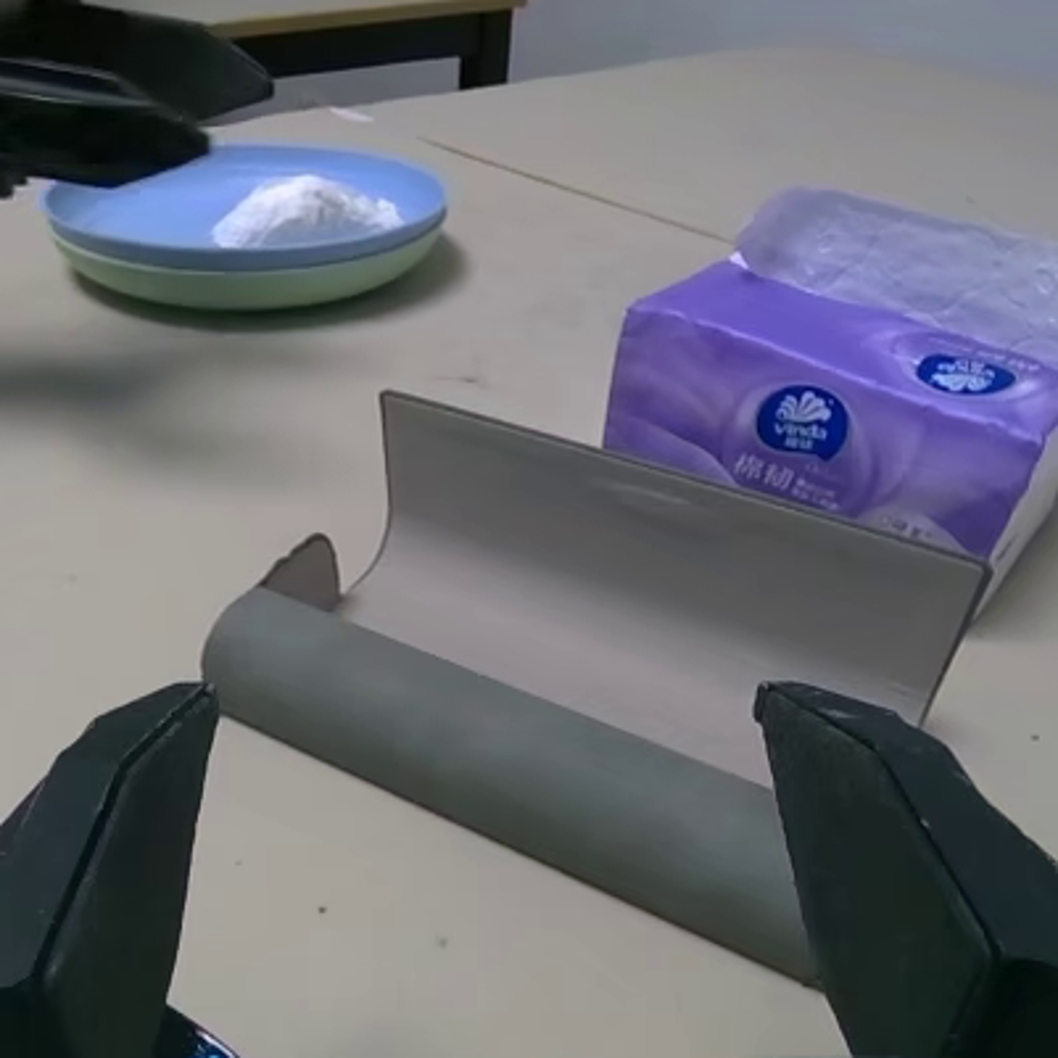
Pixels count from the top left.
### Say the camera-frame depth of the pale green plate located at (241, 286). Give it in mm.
436 mm.

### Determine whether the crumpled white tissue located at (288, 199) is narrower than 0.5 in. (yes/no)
No.

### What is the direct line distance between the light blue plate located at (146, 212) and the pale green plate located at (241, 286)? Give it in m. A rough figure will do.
0.14 m.

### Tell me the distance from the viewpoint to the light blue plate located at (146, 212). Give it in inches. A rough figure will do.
21 in.

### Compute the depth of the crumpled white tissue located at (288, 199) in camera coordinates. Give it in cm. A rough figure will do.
44 cm.

